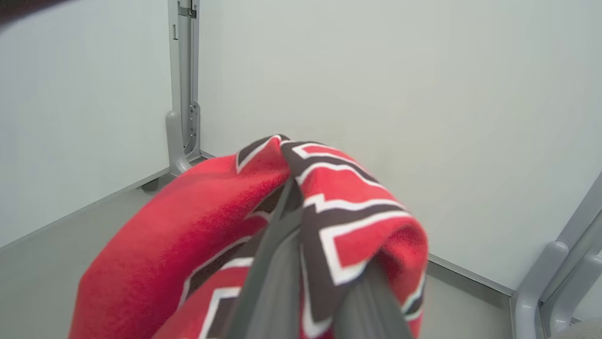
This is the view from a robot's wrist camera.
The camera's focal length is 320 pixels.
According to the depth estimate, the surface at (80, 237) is 30 in from the camera.
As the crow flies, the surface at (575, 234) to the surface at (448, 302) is 12 in.
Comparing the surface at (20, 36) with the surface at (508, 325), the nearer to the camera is the surface at (20, 36).
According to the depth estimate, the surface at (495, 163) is 25 in from the camera.
